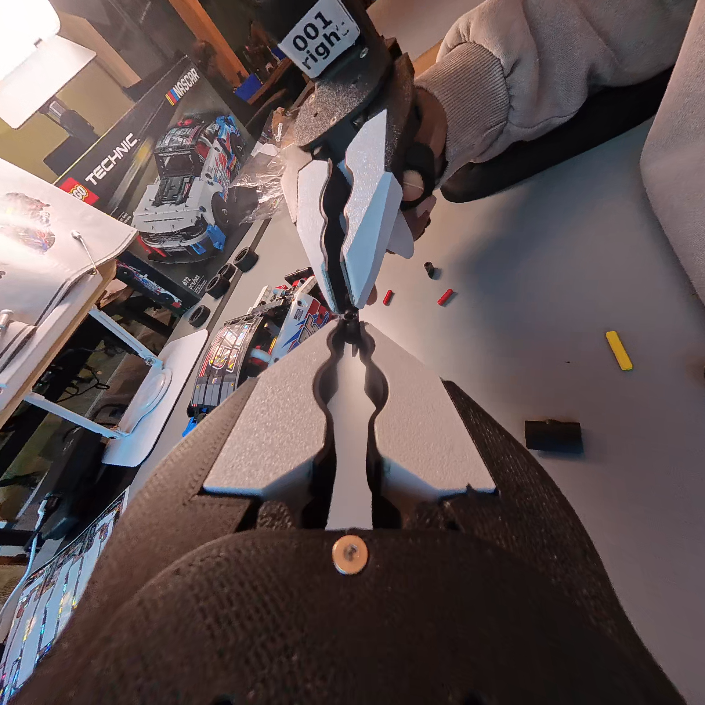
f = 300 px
### Need depth of the point at <631, 592> from the camera. (in inches) Format: JSON
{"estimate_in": 4.6}

### How far from the camera would you say the point at <91, 37> is? (in inches) Format: JSON
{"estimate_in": 42.4}

### Let me check the distance from the part-built race car seen at <267, 343> to the grey table seen at <534, 267>. (in inches) Format: JSON
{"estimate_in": 9.0}

